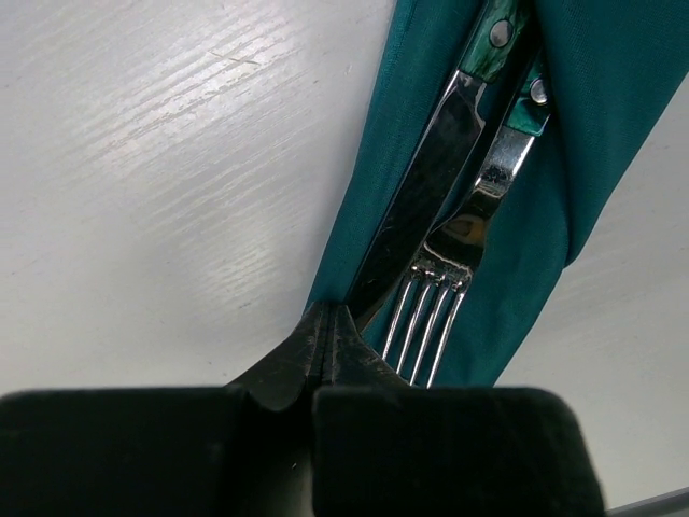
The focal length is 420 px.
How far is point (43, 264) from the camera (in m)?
0.156
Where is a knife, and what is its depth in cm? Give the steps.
Location: (455, 128)
Edge pixels: (415, 151), (461, 173)
Size in pixels = √((461 − 415)² + (173 − 151)²) = 51 px
Physical size ≈ 1.6 cm
Depth = focal length × physical size ÷ size in pixels = 420 × 1.6 ÷ 51 = 13.2 cm
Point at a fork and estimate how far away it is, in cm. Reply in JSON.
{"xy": [446, 263], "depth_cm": 14.6}
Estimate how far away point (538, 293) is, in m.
0.149
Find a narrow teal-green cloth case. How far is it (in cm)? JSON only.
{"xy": [616, 53], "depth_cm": 11.1}
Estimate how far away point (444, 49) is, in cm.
11.6
